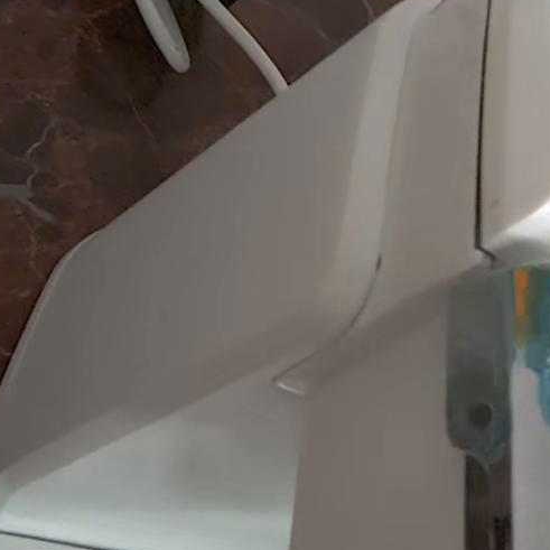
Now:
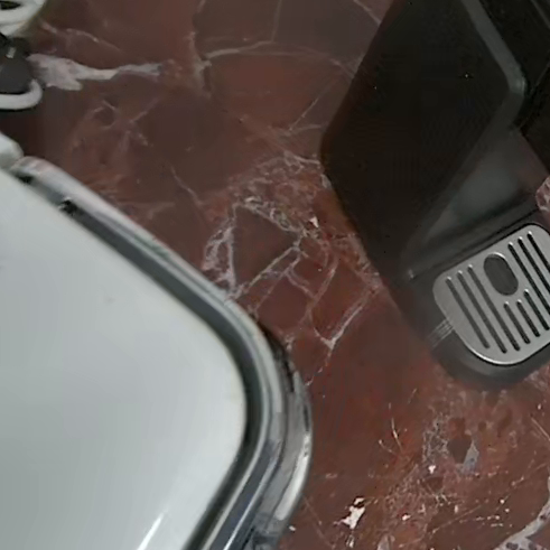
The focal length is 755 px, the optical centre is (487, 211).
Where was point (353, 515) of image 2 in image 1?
out of view
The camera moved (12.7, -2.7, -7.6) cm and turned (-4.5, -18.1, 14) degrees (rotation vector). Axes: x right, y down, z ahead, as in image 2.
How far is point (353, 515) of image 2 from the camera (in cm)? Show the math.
In image 1: out of view, so can't triangulate
Estimated depth ≈ 40.9 cm
